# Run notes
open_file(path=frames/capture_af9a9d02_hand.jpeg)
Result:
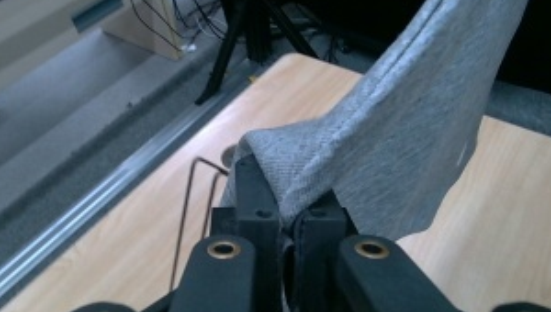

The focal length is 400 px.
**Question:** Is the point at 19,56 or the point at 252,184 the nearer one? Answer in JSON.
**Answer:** {"value": "point at 252,184"}

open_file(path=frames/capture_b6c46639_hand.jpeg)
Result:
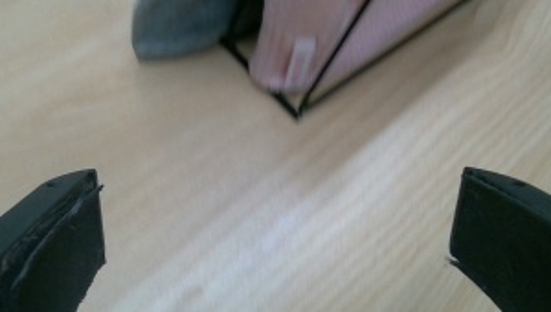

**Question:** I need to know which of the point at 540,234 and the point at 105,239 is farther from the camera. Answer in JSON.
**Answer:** {"value": "point at 105,239"}

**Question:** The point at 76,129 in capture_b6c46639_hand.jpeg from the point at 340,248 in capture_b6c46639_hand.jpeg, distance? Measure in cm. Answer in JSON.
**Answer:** {"value_cm": 14.9}

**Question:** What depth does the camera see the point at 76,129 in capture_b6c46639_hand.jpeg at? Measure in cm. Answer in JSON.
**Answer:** {"value_cm": 20.3}

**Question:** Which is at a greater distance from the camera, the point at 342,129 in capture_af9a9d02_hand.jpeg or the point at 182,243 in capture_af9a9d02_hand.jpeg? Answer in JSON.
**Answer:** {"value": "point at 182,243 in capture_af9a9d02_hand.jpeg"}

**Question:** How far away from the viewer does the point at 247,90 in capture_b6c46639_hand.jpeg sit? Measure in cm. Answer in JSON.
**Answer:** {"value_cm": 22.6}

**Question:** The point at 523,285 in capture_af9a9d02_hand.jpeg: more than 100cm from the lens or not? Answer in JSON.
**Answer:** {"value": false}

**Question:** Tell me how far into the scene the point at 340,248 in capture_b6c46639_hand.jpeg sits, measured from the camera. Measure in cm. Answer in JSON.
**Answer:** {"value_cm": 18.8}

